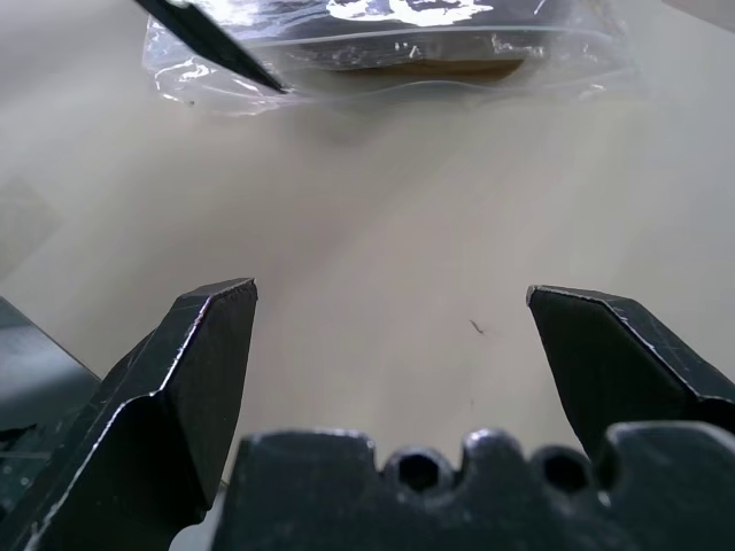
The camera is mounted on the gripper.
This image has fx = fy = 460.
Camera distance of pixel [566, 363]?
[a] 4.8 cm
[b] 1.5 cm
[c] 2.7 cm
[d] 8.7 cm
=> d
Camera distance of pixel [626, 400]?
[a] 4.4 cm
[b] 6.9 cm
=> b
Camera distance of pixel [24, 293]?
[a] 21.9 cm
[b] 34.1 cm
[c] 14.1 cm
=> a
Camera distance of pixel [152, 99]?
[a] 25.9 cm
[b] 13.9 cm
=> a
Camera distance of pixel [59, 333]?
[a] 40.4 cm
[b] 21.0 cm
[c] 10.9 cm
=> b
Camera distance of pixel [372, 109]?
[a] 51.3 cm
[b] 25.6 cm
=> b
